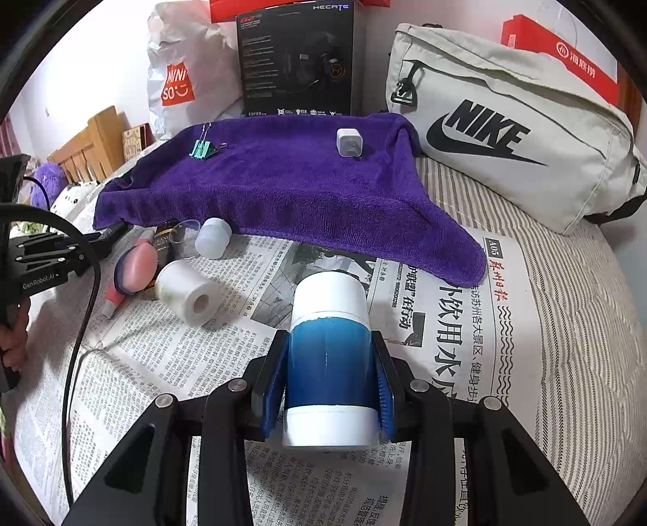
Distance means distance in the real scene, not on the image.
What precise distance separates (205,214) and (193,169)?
14.2 cm

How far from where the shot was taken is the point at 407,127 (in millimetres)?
247

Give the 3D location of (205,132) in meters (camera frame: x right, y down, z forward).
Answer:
(-0.191, -0.222, 0.305)

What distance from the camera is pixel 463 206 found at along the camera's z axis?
21.1 cm

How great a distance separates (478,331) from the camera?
12.3cm

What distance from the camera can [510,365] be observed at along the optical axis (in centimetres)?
10.7

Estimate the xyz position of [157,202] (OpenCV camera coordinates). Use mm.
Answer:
(-150, -63, 174)

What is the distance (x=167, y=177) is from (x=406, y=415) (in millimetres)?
344

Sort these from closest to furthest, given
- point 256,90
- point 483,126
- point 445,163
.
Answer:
point 483,126, point 445,163, point 256,90

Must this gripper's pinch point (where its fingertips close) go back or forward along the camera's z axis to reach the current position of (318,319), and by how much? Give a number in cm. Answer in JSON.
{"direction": "back", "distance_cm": 3.3}

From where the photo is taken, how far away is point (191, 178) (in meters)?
0.243

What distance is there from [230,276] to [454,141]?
0.270 metres

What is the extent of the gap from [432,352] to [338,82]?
1.310 ft

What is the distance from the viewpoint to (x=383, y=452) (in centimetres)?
8.6

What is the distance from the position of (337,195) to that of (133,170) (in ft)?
0.927

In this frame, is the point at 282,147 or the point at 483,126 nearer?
the point at 483,126

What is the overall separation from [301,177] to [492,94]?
9.22 inches

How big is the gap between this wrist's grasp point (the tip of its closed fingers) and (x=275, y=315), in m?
0.035

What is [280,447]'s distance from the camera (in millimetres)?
86

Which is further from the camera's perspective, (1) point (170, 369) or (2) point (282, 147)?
(2) point (282, 147)

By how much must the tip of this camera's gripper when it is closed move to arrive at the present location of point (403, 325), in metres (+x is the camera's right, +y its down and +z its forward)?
(0.040, -0.009, 0.002)

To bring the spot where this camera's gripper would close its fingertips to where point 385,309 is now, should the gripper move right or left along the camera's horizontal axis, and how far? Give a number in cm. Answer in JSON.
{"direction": "right", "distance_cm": 3.1}

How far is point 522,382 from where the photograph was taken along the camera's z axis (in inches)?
3.91

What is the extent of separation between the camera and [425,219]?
0.137 m

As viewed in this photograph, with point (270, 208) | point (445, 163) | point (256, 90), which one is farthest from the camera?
point (256, 90)

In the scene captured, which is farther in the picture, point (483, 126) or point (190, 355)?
point (483, 126)

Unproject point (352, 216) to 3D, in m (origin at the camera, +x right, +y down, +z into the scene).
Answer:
(0.014, -0.036, 0.150)
